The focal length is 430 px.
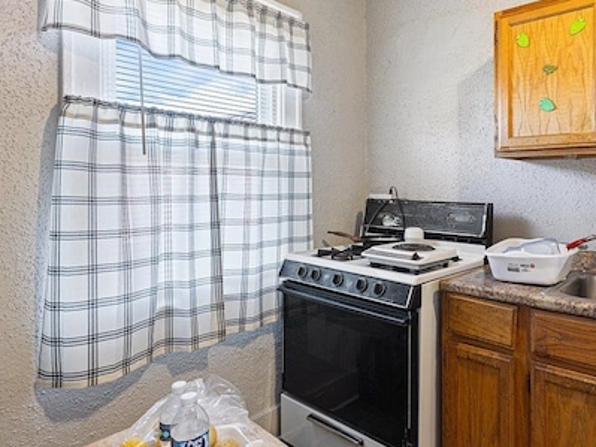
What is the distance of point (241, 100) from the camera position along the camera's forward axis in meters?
2.16

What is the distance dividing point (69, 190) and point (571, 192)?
2.09m

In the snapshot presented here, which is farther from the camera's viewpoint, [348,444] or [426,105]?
[426,105]

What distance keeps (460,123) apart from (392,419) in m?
1.54

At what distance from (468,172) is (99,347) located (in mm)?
1882

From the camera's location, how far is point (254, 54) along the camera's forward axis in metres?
2.07

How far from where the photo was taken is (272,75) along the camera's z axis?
2.15 metres

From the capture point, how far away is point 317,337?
6.82ft

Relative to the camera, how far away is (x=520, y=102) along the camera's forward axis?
172 centimetres

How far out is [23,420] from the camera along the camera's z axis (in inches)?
64.7

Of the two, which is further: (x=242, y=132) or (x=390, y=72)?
(x=390, y=72)

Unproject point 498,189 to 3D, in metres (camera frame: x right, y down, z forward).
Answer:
(1.07, -0.18, 2.16)

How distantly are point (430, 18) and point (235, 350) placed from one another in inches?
83.1

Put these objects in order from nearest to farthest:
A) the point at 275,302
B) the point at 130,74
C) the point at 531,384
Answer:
the point at 531,384 → the point at 130,74 → the point at 275,302

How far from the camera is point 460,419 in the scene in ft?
5.49

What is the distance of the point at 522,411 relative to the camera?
1.49 metres

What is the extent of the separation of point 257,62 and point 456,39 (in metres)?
1.12

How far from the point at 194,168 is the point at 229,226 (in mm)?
307

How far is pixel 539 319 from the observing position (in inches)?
55.8

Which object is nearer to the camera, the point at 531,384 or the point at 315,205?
the point at 531,384

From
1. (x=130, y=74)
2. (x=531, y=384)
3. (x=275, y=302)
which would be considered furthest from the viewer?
(x=275, y=302)

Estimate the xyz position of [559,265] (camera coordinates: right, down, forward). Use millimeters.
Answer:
(979, 158, 1500)

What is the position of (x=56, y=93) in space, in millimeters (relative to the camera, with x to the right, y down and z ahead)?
(-829, -461, 1636)
